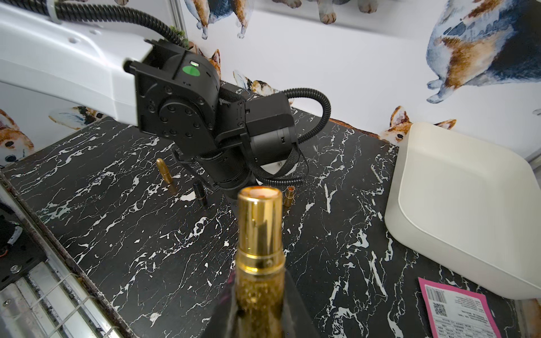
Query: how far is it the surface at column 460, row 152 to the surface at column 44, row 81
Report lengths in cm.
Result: ~80.3 cm
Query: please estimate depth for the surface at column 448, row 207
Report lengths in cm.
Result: ~44.8 cm
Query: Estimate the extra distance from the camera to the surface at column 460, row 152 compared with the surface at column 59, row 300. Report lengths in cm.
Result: ~20.0 cm
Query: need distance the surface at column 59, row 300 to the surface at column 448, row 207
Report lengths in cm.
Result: ~80.7 cm
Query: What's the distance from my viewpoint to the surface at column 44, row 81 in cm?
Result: ~13.9 cm
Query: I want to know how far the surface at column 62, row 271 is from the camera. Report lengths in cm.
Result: ~35.0 cm
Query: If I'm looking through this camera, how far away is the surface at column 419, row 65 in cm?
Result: ~47.5 cm
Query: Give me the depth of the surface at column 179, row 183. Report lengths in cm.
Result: ~47.9 cm
